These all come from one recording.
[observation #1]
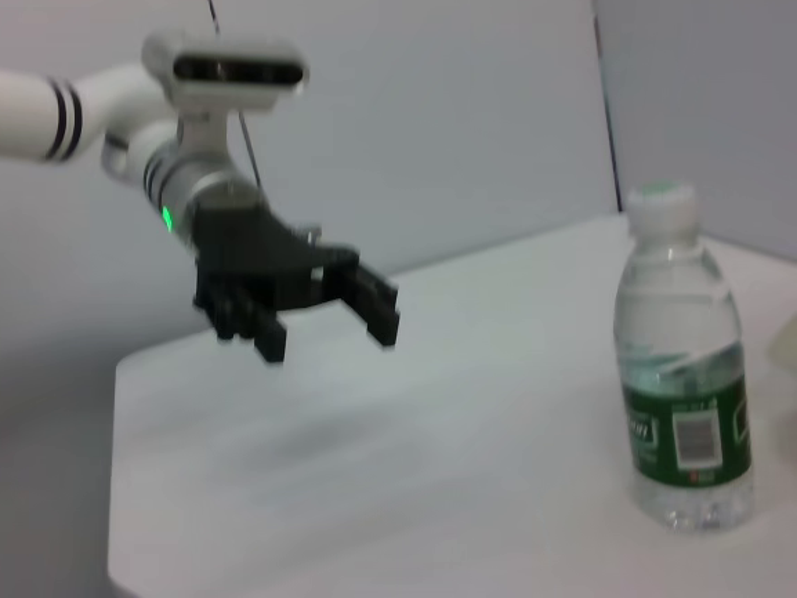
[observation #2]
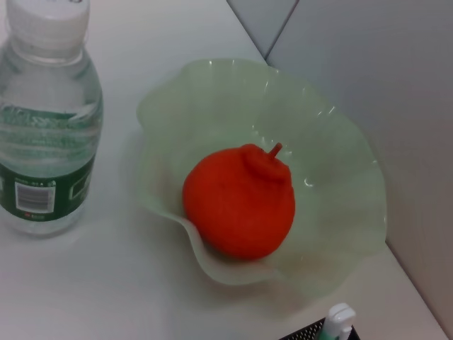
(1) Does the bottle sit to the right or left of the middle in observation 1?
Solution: Right.
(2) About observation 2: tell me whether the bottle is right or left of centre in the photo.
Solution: Left.
